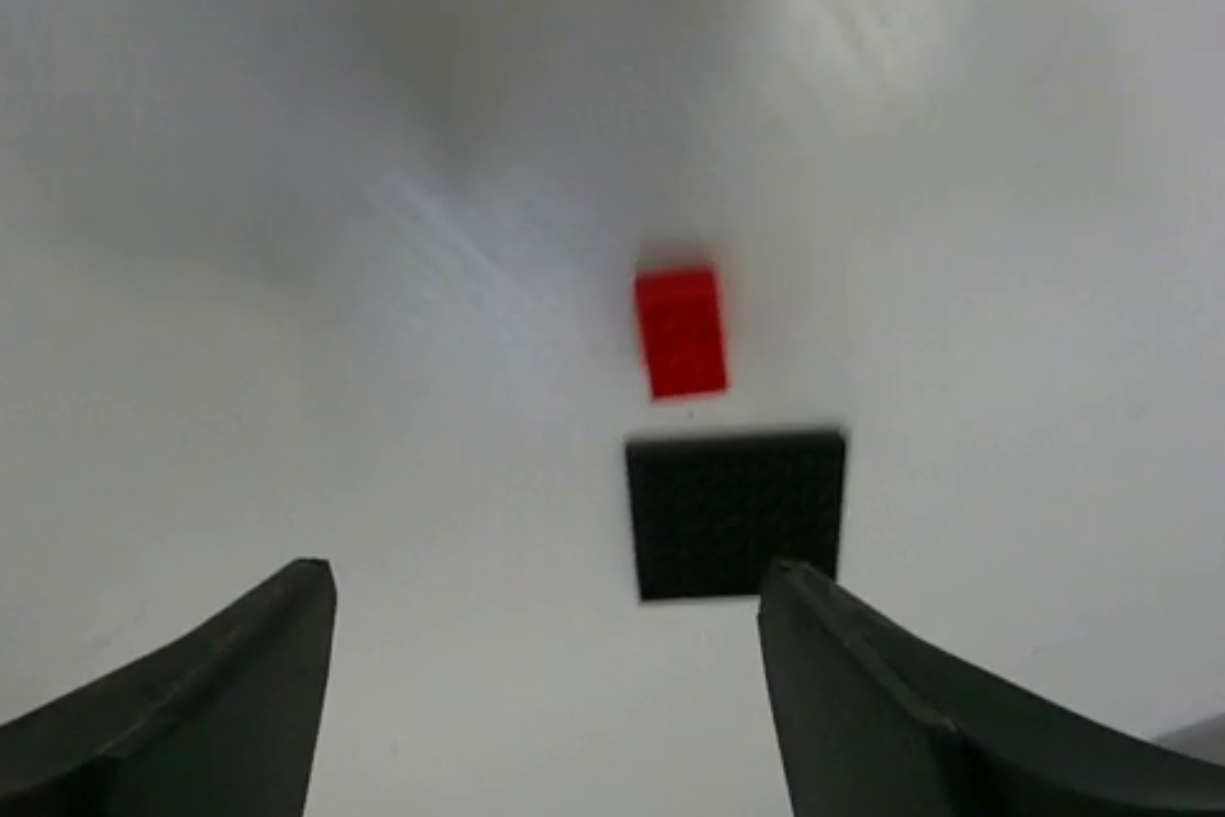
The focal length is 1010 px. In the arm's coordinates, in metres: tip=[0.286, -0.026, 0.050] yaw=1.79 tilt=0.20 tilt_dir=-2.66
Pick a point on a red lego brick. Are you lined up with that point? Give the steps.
Red lego brick: pixel (682, 325)
Going straight down, the gripper lands at: (562, 329)
Error right in the picture ≈ 0.023 m
Error up in the picture ≈ 0.006 m
Picture right, in the arm's axes = (cos(yaw), sin(yaw)) = (cos(1.79), sin(1.79)) = (-0.217, 0.976)
Picture up, in the arm's axes = (-sin(yaw), cos(yaw)) = (-0.976, -0.217)
Move = error right × picture right + error up × picture up = 0.023 × (-0.217, 0.976) + 0.006 × (-0.976, -0.217) = (-0.011, 0.021) m
Goal = tip + move = (0.286, -0.026) + (-0.011, 0.021) = (0.275, -0.005) m
Length of the move = √((-0.011)² + 0.021²) = 0.024 m
Lined up (within 0.02 m)? 0.024 ≥ 0.02, so no
